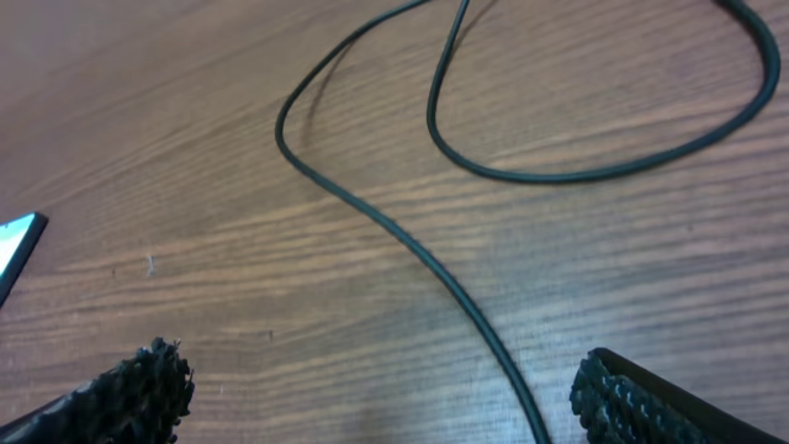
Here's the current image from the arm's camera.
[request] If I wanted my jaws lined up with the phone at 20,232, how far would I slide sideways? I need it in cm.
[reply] Probably 30.4 cm to the left.
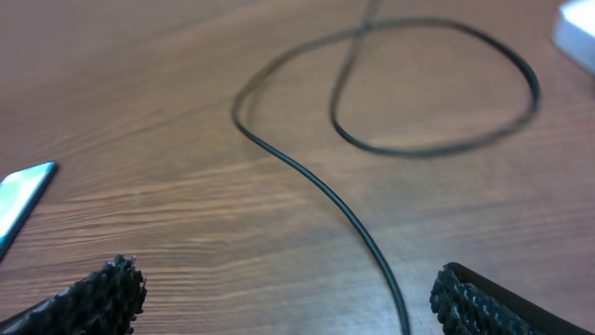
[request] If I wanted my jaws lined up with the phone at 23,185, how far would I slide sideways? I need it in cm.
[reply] Probably 31.8 cm to the left.
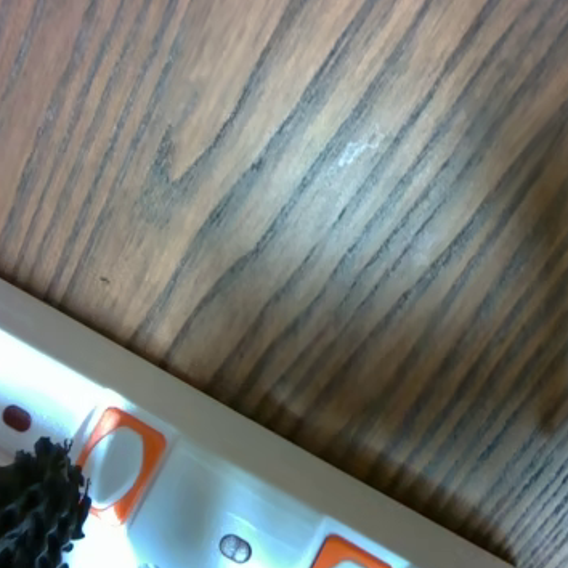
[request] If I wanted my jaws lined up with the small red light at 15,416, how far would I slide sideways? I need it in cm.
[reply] Probably 7.1 cm to the left.
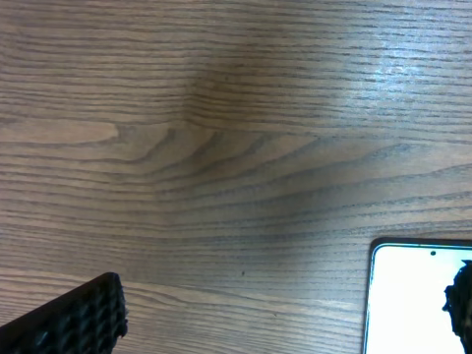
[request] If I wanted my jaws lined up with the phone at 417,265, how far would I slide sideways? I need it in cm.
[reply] Probably 9.3 cm to the right.
